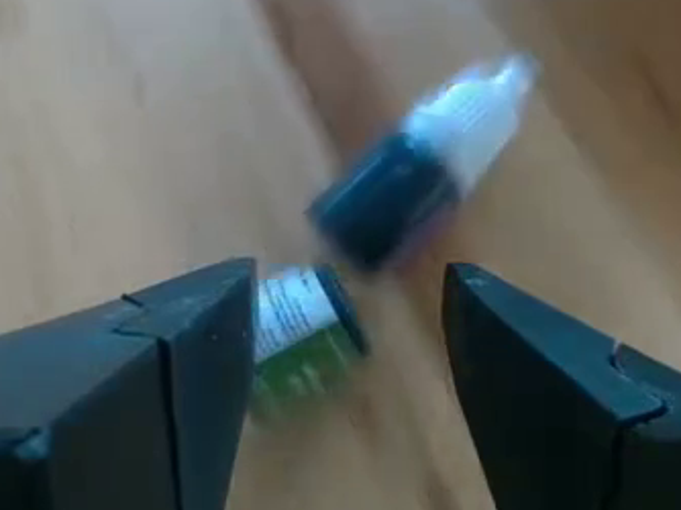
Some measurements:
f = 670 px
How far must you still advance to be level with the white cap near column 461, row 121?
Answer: 1.7 centimeters
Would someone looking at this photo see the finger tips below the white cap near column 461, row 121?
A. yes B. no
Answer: A
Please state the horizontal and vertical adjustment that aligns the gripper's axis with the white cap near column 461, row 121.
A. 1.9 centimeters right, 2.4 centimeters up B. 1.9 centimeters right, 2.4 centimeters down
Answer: A
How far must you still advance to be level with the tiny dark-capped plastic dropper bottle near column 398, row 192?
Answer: 0.7 centimeters
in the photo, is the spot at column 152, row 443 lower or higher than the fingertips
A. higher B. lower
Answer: B
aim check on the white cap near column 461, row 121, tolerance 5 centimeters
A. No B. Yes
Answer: B
